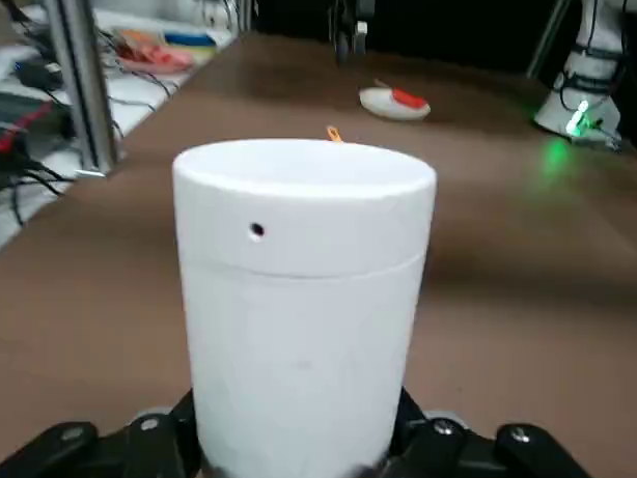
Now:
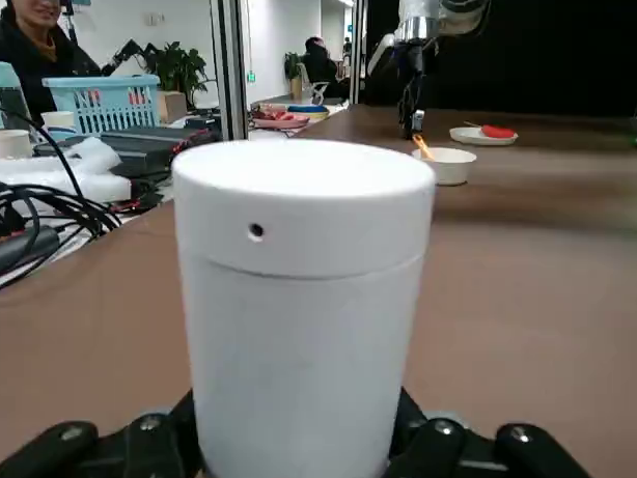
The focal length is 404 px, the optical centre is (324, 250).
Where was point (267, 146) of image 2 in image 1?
moved
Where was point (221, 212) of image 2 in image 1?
moved
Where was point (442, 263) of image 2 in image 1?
hidden
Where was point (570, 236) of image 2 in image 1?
[496, 291]
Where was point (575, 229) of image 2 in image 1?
[499, 277]
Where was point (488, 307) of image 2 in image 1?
hidden
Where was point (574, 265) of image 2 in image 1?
[506, 346]
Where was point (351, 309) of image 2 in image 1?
moved
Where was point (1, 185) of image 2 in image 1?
out of view
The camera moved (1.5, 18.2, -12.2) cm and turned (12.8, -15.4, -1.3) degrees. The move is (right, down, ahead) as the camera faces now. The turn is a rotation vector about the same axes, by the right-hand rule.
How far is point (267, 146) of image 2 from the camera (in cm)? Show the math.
In image 1: it moved, so can't triangulate
Depth by eye ~ 10.4 cm
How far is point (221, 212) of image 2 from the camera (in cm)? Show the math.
In image 1: it moved, so can't triangulate
Depth by eye ~ 7.2 cm
